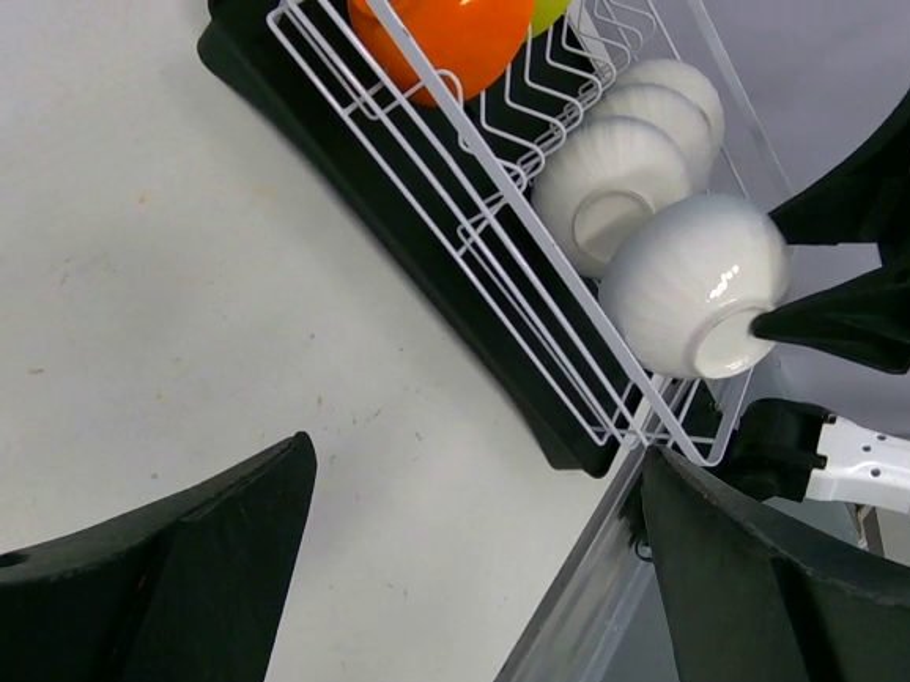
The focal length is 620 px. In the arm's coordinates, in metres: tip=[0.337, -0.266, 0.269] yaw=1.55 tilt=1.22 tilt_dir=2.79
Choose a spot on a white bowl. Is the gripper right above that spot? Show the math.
White bowl: pixel (687, 284)
Going straight down, the gripper lands at: (186, 484)
Error right in the image ~ 0.188 m
Error up in the image ~ 0.111 m
Image right, in the arm's axes = (cos(yaw), sin(yaw)) = (cos(1.55), sin(1.55)) = (0.021, 1.000)
Image up, in the arm's axes = (-sin(yaw), cos(yaw)) = (-1.000, 0.021)
Move = error right * image right + error up * image up = 0.188 * (0.021, 1.000) + 0.111 * (-1.000, 0.021) = (-0.107, 0.190) m
Goal = tip + move = (0.337, -0.266) + (-0.107, 0.190) = (0.230, -0.076) m
Distance to move = sqrt((-0.107)**2 + 0.190**2) = 0.218 m
Lined up (within 0.02 m)? 0.218 >= 0.02, so no
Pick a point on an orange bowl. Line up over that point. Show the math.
Orange bowl: pixel (469, 38)
Going straight down, the gripper lands at: (186, 484)
Error right in the image ~ 0.074 m
Error up in the image ~ 0.233 m
Image right, in the arm's axes = (cos(yaw), sin(yaw)) = (cos(1.55), sin(1.55)) = (0.021, 1.000)
Image up, in the arm's axes = (-sin(yaw), cos(yaw)) = (-1.000, 0.021)
Move = error right * image right + error up * image up = 0.074 * (0.021, 1.000) + 0.233 * (-1.000, 0.021) = (-0.231, 0.079) m
Goal = tip + move = (0.337, -0.266) + (-0.231, 0.079) = (0.106, -0.187) m
Distance to move = sqrt((-0.231)**2 + 0.079**2) = 0.244 m
Lined up before the move (within 0.02 m)? 0.244 >= 0.02, so no
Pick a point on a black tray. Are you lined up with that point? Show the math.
Black tray: pixel (240, 48)
Going straight down, the gripper lands at: (186, 484)
Error right in the image ~ -0.014 m, after correcting for the viewing angle (in raw pixels, the point is right of the landing spot)
Error up in the image ~ 0.236 m
Image right, in the arm's axes = (cos(yaw), sin(yaw)) = (cos(1.55), sin(1.55)) = (0.021, 1.000)
Image up, in the arm's axes = (-sin(yaw), cos(yaw)) = (-1.000, 0.021)
Move = error right * image right + error up * image up = -0.014 * (0.021, 1.000) + 0.236 * (-1.000, 0.021) = (-0.236, -0.009) m
Goal = tip + move = (0.337, -0.266) + (-0.236, -0.009) = (0.101, -0.275) m
Distance to move = sqrt((-0.236)**2 + (-0.009)**2) = 0.236 m
Lined up (within 0.02 m)? 0.236 >= 0.02, so no
